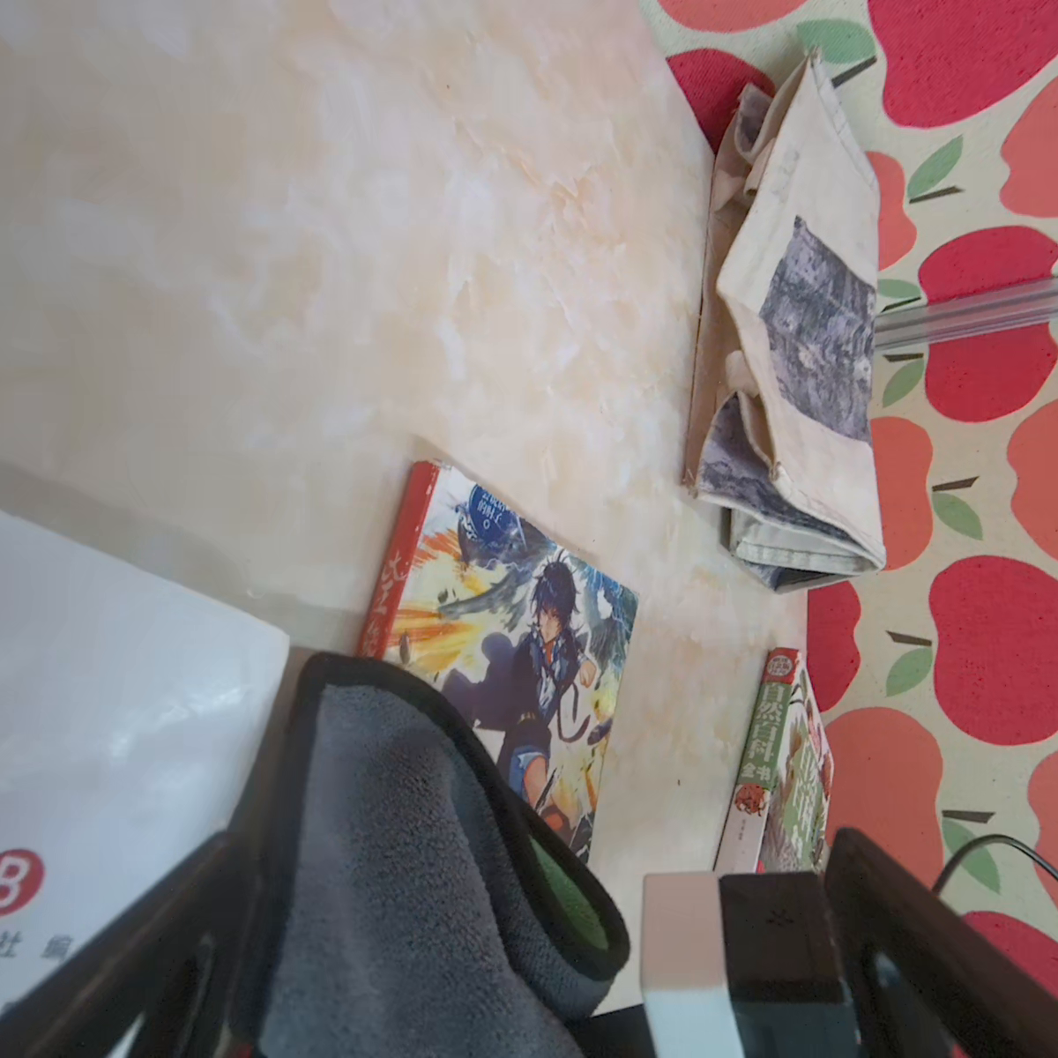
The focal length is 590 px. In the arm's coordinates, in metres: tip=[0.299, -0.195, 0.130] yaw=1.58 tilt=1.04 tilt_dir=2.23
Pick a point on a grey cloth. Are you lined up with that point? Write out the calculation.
Grey cloth: pixel (453, 935)
Spot straight below the gripper: (255, 755)
Gap right in the picture ≈ 0.040 m
Gap up in the picture ≈ -0.047 m
Picture right, in the arm's axes = (cos(yaw), sin(yaw)) = (cos(1.58), sin(1.58)) = (-0.009, 1.000)
Picture up, in the arm's axes = (-sin(yaw), cos(yaw)) = (-1.000, -0.009)
Move = gap right * picture right + gap up * picture up = 0.040 * (-0.009, 1.000) + (-0.047) * (-1.000, -0.009) = (0.047, 0.040) m
New position = tip + move = (0.299, -0.195) + (0.047, 0.040) = (0.346, -0.155) m
Distance to move = sqrt(0.047^2 + 0.040^2) = 0.062 m
Lined up (within 0.02 m)? 0.062 >= 0.02, so no
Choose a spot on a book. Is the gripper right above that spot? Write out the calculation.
Book: pixel (494, 614)
Spot straight below the gripper: (255, 755)
Gap right in the picture ≈ 0.107 m
Gap up in the picture ≈ 0.026 m
Picture right, in the arm's axes = (cos(yaw), sin(yaw)) = (cos(1.58), sin(1.58)) = (-0.009, 1.000)
Picture up, in the arm's axes = (-sin(yaw), cos(yaw)) = (-1.000, -0.009)
Move = gap right * picture right + gap up * picture up = 0.107 * (-0.009, 1.000) + 0.026 * (-1.000, -0.009) = (-0.027, 0.107) m
New position = tip + move = (0.299, -0.195) + (-0.027, 0.107) = (0.272, -0.088) m
Distance to move = sqrt((-0.027)^2 + 0.107^2) = 0.110 m
Lined up (within 0.02 m)? 0.110 >= 0.02, so no
